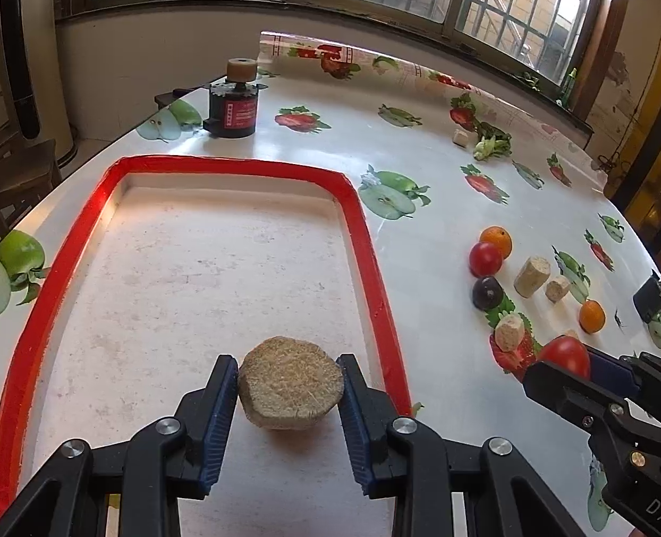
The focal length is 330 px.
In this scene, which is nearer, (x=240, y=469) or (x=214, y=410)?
(x=214, y=410)

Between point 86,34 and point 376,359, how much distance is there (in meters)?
2.02

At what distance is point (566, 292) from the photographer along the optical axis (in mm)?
281

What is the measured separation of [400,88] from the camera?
0.56 m

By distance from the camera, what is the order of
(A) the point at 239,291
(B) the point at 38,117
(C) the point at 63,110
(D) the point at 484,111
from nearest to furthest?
(A) the point at 239,291 < (D) the point at 484,111 < (B) the point at 38,117 < (C) the point at 63,110

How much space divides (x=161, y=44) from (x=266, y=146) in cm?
141.6

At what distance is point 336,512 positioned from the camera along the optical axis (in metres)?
0.13

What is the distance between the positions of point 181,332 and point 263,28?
1401 millimetres

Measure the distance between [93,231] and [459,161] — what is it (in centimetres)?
46.5

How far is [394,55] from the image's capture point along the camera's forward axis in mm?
1115

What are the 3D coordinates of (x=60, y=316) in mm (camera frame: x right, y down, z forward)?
(-163, 29, 148)

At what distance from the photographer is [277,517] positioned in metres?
0.12

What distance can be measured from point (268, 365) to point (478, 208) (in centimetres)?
34.6

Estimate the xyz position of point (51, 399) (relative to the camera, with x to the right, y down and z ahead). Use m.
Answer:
(-0.150, 0.072, 0.120)

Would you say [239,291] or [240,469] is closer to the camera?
[240,469]

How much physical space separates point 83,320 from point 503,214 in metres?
0.44

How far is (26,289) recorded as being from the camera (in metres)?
0.16

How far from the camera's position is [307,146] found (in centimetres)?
36.3

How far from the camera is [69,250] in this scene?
0.16 meters

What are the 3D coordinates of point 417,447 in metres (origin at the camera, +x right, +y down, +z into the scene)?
(0.023, 0.044, 0.071)

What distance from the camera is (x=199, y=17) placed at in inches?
41.30

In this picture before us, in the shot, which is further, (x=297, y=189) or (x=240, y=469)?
(x=297, y=189)

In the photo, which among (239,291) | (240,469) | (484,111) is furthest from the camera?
(484,111)
